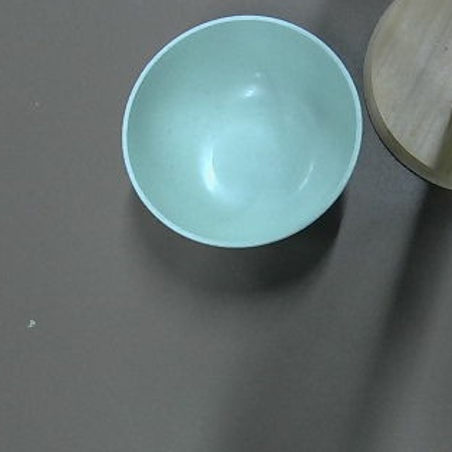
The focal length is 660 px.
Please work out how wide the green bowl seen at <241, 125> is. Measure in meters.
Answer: Close to 0.132 meters.
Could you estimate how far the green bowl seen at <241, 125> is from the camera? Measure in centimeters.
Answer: The camera is 41.2 centimeters from the green bowl seen at <241, 125>.
